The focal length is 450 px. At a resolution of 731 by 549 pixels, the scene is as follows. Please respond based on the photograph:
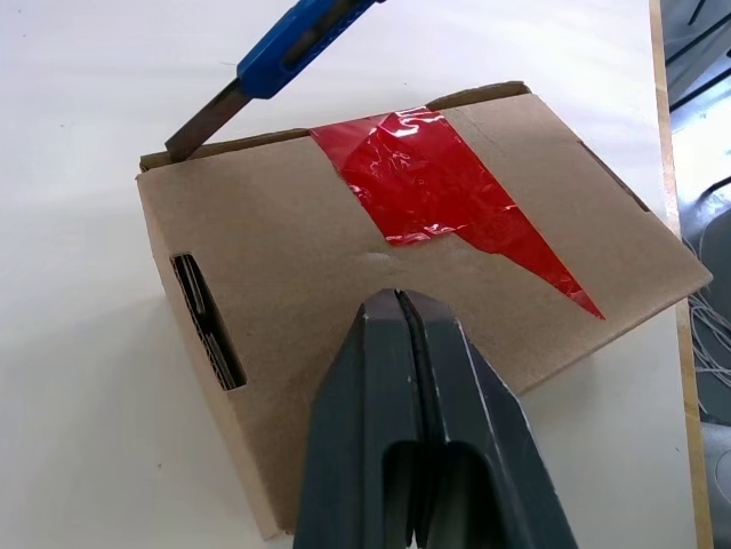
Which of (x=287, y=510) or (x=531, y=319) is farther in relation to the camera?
(x=531, y=319)

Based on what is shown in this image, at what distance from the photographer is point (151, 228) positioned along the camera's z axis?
11.5cm

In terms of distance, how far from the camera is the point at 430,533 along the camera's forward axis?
0.065 m

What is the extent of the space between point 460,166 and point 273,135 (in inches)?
2.38

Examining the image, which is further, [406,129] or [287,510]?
[406,129]

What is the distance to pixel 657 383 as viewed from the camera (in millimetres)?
180

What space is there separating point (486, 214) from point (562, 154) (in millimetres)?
51

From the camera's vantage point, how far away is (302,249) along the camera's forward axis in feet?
0.369

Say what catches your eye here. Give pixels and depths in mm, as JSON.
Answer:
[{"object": "tape", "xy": [441, 189], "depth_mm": 139}, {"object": "cutter", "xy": [298, 38], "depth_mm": 102}]

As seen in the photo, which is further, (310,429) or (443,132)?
(443,132)

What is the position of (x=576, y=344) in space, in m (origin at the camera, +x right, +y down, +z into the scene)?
(0.054, 0.018, 0.115)

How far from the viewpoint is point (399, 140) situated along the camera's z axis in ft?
0.487

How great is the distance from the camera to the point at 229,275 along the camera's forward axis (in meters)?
0.104

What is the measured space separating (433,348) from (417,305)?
0.067 ft

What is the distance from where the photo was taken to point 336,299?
0.349 feet

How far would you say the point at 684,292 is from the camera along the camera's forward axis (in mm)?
136

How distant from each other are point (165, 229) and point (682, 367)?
0.210 meters

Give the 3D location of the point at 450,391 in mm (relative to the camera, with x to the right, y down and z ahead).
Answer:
(12, 16, 63)
